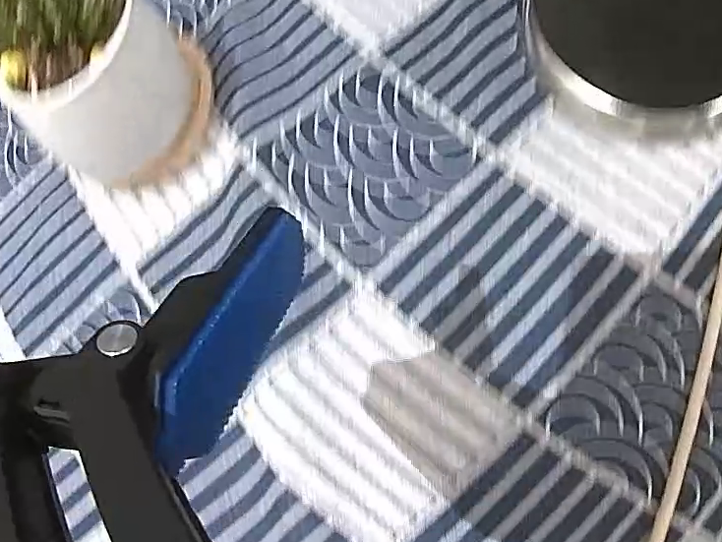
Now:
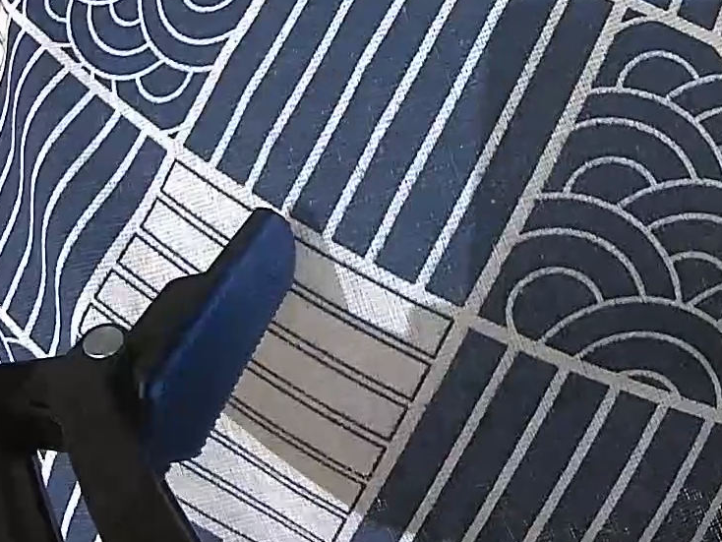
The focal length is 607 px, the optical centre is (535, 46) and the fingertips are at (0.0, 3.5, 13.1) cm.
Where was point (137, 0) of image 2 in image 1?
[347, 175]
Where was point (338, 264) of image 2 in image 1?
[460, 376]
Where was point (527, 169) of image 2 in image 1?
[575, 353]
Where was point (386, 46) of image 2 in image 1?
[513, 267]
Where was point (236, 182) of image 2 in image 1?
[405, 320]
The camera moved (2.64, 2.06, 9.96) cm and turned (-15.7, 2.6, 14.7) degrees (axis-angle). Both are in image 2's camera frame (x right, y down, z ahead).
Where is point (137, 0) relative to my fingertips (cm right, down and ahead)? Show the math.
Match in image 1: (347, 175)
Lens distortion: too large to triangulate
Depth by eye ≈ 13.3 cm
Right of the camera ≈ -10.4 cm
Down from the camera ≈ -1.2 cm
Offset = (right, down, depth) − fingertips = (-10.4, -1.2, 13.3) − (0.0, 3.5, 13.1) = (-10.4, -4.7, 0.2) cm
Would the fingertips close on that exact spot? no
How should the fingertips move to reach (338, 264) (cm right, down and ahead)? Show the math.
Match in image 1: (460, 376)
Lens distortion: too large to triangulate
Depth by eye ≈ 11.2 cm
Right of the camera ≈ -4.0 cm
Down from the camera ≈ 4.4 cm
Offset = (right, down, depth) − fingertips = (-4.0, 4.4, 11.2) − (0.0, 3.5, 13.1) = (-4.0, 0.9, -1.9) cm
Would the fingertips close on that exact spot? maybe
